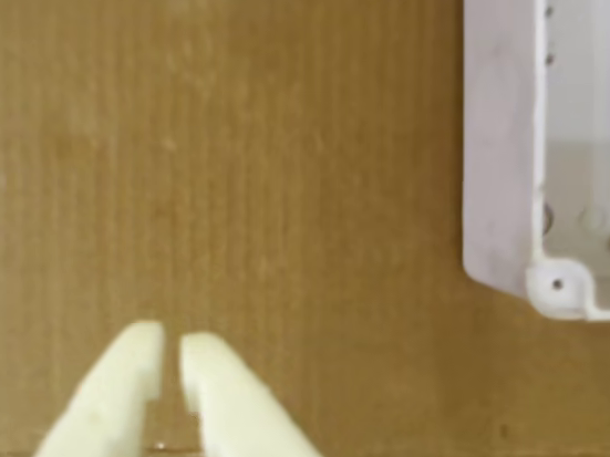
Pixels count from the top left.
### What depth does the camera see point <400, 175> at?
~8 in.

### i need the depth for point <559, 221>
~8 in.

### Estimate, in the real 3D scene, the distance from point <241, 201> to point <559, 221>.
~3 in.

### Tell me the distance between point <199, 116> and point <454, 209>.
~2 in.

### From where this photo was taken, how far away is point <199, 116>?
~8 in.

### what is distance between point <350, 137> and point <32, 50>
~3 in.

